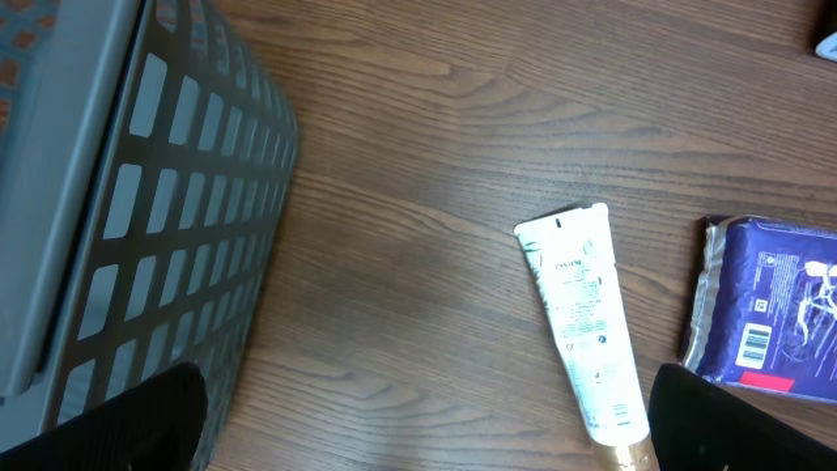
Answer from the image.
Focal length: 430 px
Distance from the end of the fingers to the grey plastic grid-walled basket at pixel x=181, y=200, please. Report lengths in metres. Answer in JSON. Answer: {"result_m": 0.140}
